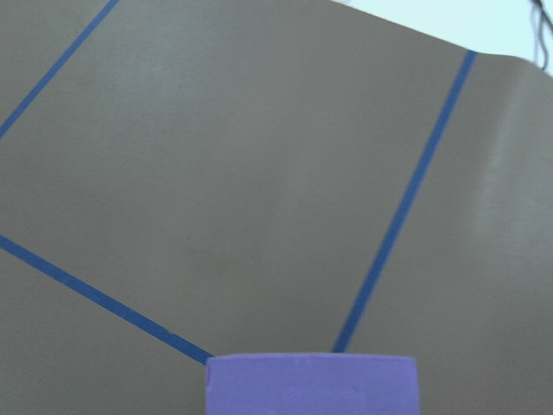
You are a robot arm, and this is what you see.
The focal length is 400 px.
Prompt: Say the depth of the point at (132, 393). In millimeters, please.
Response: It's roughly 346 mm from the lens.

Prompt: From the camera's point of view, is the point at (427, 142) more than 300 mm away? Reply YES or NO.
Response: YES

Prompt: 700 mm — is the point at (216, 325) closer than that to the camera? Reply YES or NO.
Response: YES

Prompt: Give me the range from the camera to the point at (376, 302). In millimeters, please.
Response: The camera is 368 mm from the point at (376, 302).

Prompt: Between the point at (78, 316) and the point at (314, 35), what's the distance? In millimeters, please.
Response: Just about 396 mm.

Prompt: Let me know the depth of the point at (314, 35). In millimeters, please.
Response: It's 476 mm away.

Prompt: What is the true 3D distance from the point at (358, 322) to the point at (132, 393)? In millimeters, please.
Response: My estimate is 207 mm.

